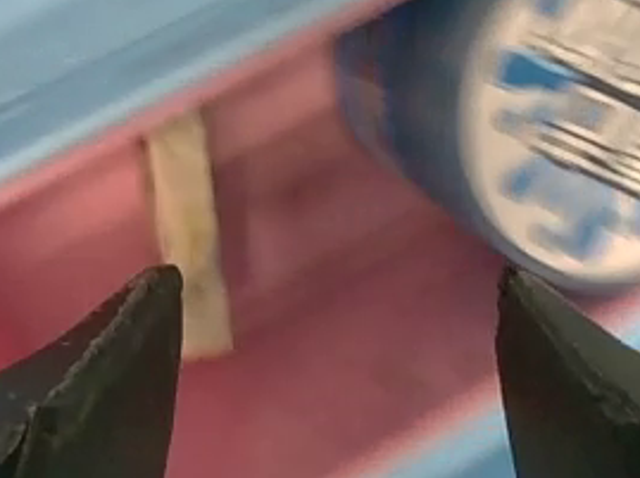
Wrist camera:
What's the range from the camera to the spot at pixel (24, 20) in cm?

Estimated at 18.7 cm.

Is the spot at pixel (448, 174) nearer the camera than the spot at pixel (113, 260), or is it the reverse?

The spot at pixel (448, 174) is closer.

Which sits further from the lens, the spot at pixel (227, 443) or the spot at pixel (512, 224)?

Looks like the spot at pixel (227, 443).

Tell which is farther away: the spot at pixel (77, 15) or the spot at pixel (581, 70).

The spot at pixel (77, 15) is the farther one.

